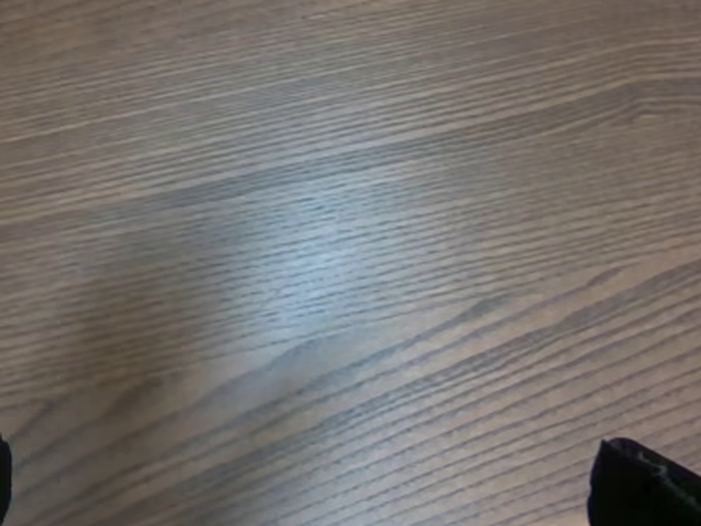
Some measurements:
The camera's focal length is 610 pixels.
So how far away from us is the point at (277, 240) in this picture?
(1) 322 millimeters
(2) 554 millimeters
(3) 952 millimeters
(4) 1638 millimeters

1

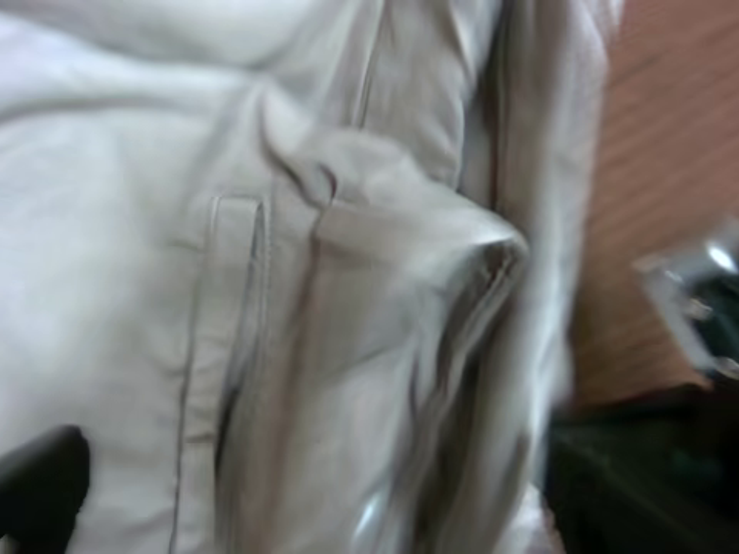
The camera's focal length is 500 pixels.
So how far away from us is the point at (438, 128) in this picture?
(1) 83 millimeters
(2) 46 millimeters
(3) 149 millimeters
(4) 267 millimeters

4

